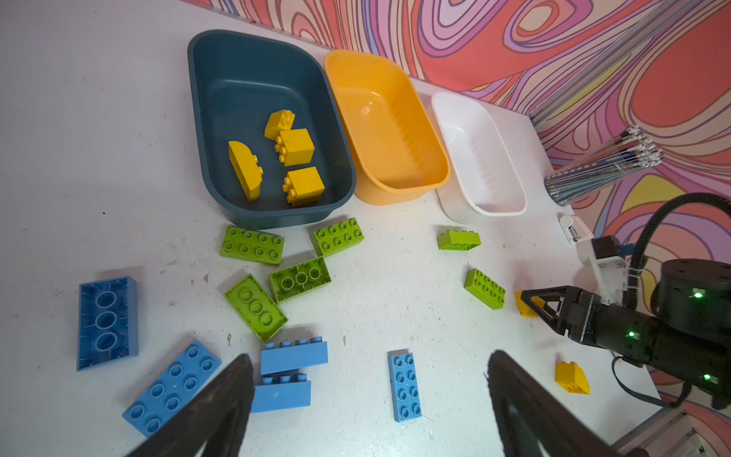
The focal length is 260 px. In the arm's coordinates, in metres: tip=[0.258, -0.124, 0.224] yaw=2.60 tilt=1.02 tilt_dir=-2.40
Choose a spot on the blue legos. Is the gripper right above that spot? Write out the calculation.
Blue legos: pixel (292, 356)
Going straight down, the gripper lands at: (282, 372)
Error right in the picture ≈ 0.006 m
Error up in the picture ≈ 0.013 m
Picture right, in the arm's axes = (cos(yaw), sin(yaw)) = (cos(2.60), sin(2.60)) = (-0.857, 0.516)
Picture up, in the arm's axes = (-sin(yaw), cos(yaw)) = (-0.516, -0.857)
Move = error right * picture right + error up * picture up = 0.006 * (-0.857, 0.516) + 0.013 * (-0.516, -0.857) = (-0.012, -0.008) m
New position = tip + move = (0.258, -0.124) + (-0.012, -0.008) = (0.246, -0.132) m
Distance to move = sqrt((-0.012)^2 + (-0.008)^2) = 0.014 m
Lined up (within 0.02 m)? 0.014 < 0.02, so yes
